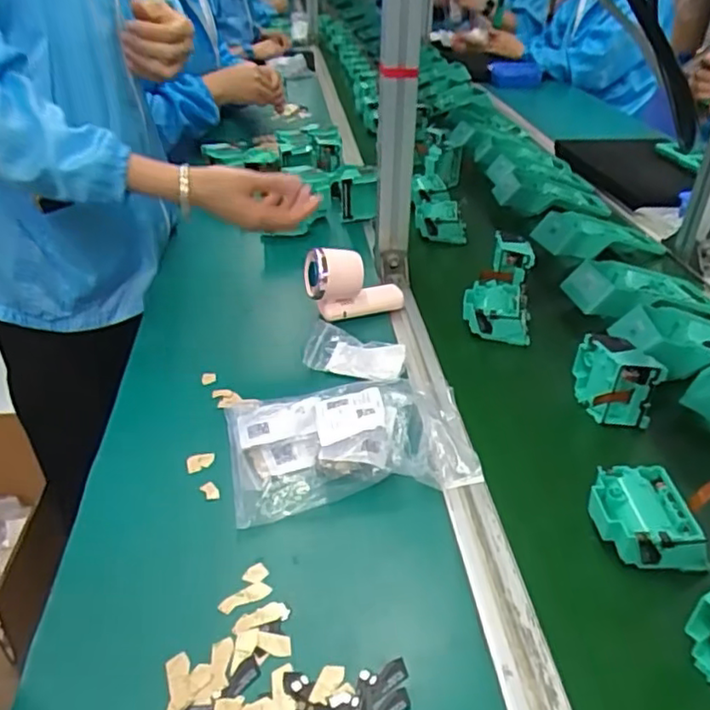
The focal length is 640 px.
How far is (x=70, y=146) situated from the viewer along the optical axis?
62.2 centimetres

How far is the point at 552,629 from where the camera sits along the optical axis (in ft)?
1.647

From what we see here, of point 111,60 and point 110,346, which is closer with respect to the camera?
point 111,60

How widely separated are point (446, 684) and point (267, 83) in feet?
3.854

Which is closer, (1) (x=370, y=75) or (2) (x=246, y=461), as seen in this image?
(2) (x=246, y=461)

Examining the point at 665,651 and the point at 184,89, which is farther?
the point at 184,89

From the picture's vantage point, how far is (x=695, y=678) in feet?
1.393

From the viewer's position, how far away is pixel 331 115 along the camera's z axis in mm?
1817

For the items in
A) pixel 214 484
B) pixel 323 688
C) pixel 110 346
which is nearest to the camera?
pixel 323 688

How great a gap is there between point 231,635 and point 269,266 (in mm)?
609

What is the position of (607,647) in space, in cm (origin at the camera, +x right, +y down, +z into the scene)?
(18.7, 21.7, 47.2)

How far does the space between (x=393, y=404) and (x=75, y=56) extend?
0.534 m

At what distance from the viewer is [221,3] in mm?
2081

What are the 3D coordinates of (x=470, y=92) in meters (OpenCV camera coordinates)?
(0.307, -0.699, 1.692)

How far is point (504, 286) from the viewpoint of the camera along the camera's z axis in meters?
0.780

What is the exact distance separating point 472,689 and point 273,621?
13.7cm

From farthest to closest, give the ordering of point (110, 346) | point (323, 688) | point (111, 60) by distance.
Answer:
1. point (110, 346)
2. point (111, 60)
3. point (323, 688)

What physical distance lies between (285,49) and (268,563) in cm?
216.6

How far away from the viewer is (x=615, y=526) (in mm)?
470

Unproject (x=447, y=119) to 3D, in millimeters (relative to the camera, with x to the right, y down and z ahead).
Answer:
(229, -583, 1575)

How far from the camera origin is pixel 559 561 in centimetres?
52.1

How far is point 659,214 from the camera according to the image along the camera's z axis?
104.7 cm

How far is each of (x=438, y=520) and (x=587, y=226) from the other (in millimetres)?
599
